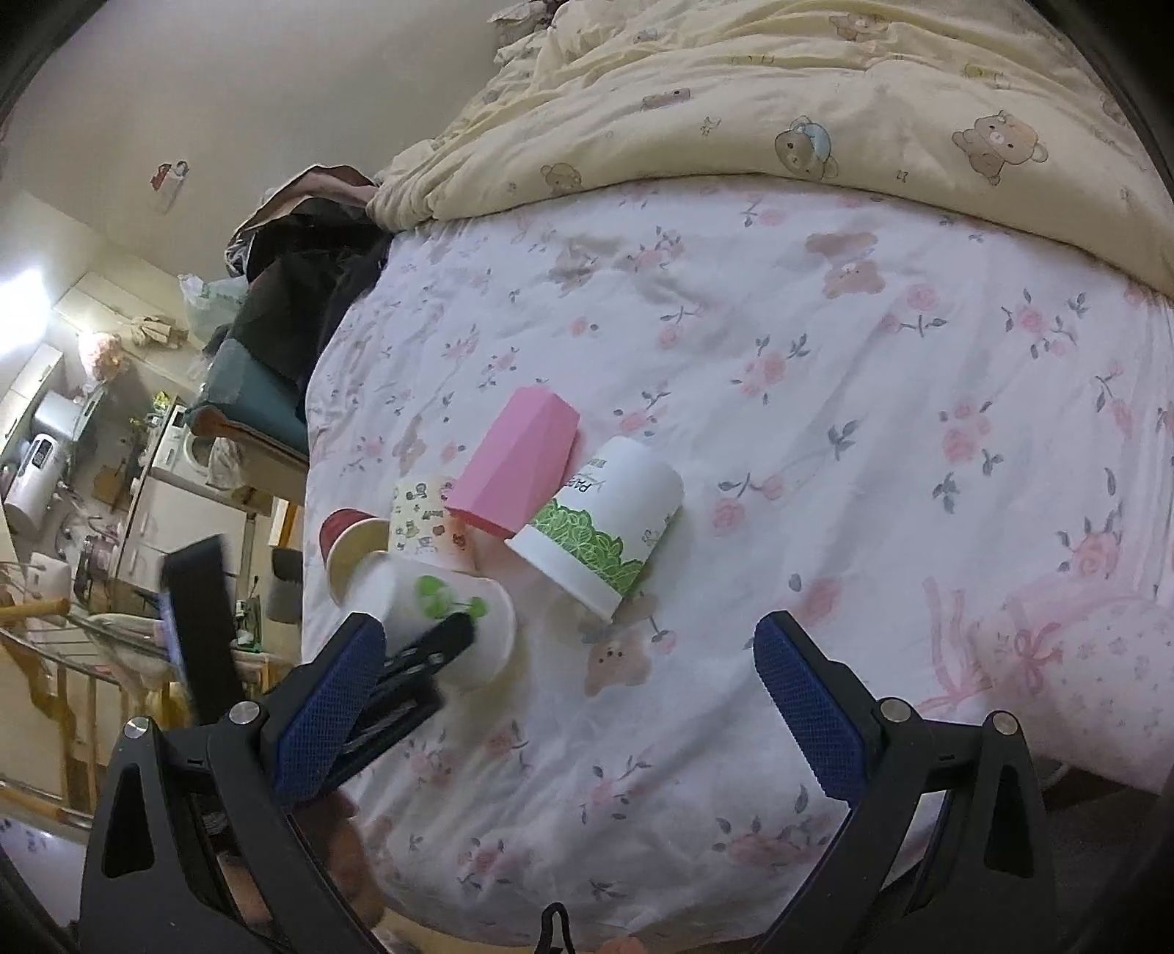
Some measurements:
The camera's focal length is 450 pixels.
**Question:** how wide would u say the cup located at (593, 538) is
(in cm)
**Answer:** About 5.6 centimeters

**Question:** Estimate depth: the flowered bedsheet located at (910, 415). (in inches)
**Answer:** About 6.9 inches

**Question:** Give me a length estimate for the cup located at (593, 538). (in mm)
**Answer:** About 82 millimeters

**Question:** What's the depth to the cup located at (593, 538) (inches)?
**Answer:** About 8.4 inches

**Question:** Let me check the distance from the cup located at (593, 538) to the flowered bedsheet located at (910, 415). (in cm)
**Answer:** About 17.4 centimeters

